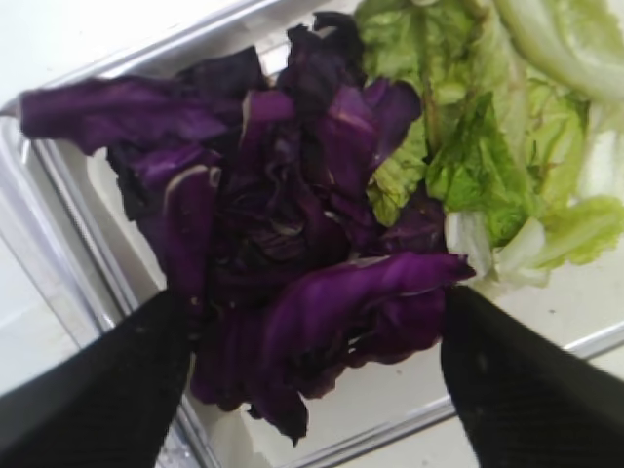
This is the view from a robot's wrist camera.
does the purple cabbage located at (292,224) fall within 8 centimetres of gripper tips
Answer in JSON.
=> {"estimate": true}
